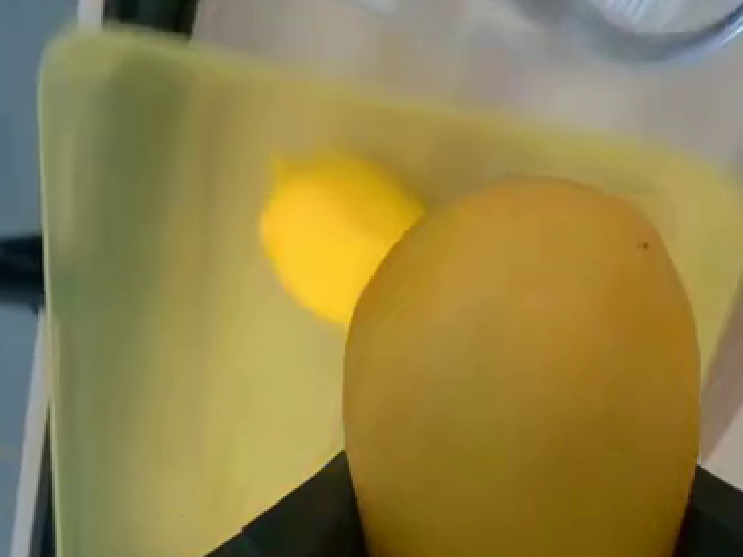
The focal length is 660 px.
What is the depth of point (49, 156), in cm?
18.7
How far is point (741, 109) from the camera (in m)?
0.193
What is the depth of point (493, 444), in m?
0.077
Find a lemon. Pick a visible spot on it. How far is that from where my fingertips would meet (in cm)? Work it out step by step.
Where the fingertips would meet: pixel (509, 484), depth ~ 11.0 cm
Lemon: pixel (334, 233), depth ~ 19.2 cm
Forward = object depth - fingertip depth = 19.2 - 11.0 = 8.2 cm
Right of the fingertips ~ -4.4 cm
Down from the fingertips ~ -5.9 cm
Straight-line distance = sqrt(forward**2 + right**2 + down**2) = sqrt(8.2**2 + (-4.4)**2 + (-5.9)**2) = 11.0 cm
